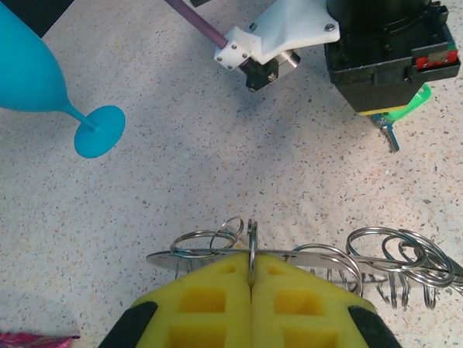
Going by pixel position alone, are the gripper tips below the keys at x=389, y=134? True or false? True.
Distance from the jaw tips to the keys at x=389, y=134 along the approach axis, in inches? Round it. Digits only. 7
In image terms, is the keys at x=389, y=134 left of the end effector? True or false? False.
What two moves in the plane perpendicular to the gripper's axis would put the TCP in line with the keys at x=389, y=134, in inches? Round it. 5 right, 1 down
